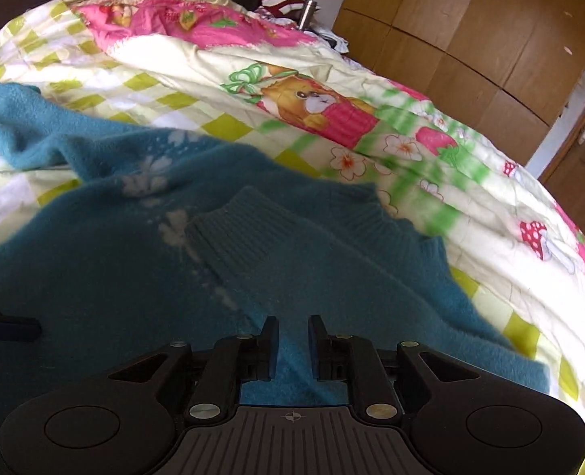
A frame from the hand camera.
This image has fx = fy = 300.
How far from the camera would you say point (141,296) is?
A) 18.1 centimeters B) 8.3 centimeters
A)
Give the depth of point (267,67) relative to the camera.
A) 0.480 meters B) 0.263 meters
A)
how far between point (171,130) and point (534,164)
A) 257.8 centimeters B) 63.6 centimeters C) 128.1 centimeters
A)
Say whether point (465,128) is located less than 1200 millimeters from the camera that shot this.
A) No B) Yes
B)
